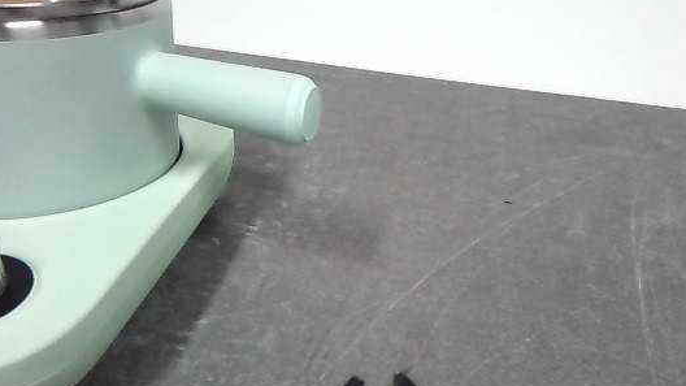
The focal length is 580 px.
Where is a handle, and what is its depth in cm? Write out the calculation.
Pixel: (230, 94)
Edge pixels: (134, 73), (319, 114)
Apparent size = √((319 - 134)² + (114 - 73)²) = 189 px
True size ≈ 8.8 cm
Distance = focal length × true size / apparent size = 580 × 8.8 / 189 = 27.0 cm
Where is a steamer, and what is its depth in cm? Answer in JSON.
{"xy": [56, 116], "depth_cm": 25.4}
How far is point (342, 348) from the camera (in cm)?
30.1
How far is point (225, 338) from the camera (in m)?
0.299
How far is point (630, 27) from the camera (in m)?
0.649
